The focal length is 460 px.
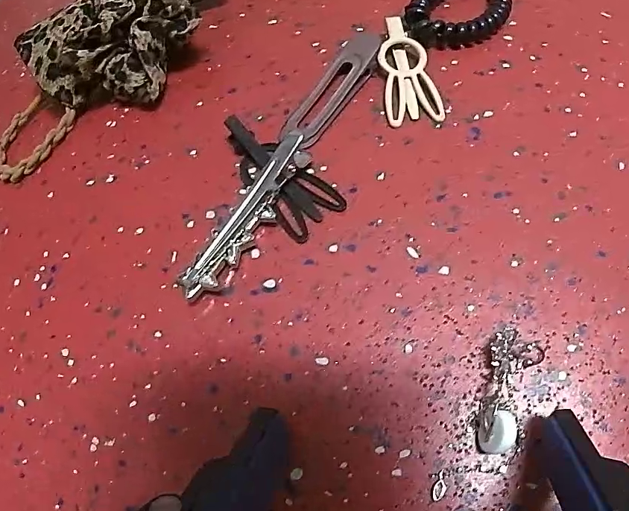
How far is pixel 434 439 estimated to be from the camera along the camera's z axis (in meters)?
0.116

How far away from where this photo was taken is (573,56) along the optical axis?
16.6 centimetres

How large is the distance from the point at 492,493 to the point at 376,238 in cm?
8.4

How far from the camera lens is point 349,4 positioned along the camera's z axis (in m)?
0.196

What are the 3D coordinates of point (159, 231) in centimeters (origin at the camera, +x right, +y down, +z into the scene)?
(-5.6, -0.9, 15.8)

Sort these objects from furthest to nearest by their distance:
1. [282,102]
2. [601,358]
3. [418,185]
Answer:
[282,102], [418,185], [601,358]

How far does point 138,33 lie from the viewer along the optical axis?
6.45 inches

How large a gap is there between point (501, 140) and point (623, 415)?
103 mm

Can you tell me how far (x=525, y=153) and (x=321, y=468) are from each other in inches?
4.90

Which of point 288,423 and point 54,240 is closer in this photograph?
point 288,423

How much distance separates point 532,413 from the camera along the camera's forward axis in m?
0.113

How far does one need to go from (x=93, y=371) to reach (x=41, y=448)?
0.037 m

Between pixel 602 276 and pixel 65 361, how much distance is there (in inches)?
7.30

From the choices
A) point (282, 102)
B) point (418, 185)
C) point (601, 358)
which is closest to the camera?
point (601, 358)

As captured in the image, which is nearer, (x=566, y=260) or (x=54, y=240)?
(x=566, y=260)

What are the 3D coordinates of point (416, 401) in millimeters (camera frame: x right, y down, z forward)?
(28, 41, 121)

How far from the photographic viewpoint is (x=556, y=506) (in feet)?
0.331

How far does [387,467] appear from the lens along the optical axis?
115 millimetres

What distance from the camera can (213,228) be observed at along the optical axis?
15.4 centimetres

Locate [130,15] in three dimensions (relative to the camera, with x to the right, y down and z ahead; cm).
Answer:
(-8.4, -10.3, 16.9)

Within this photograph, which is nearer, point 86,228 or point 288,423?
point 288,423

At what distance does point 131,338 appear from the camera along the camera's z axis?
0.471 ft

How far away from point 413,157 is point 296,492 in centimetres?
11.3
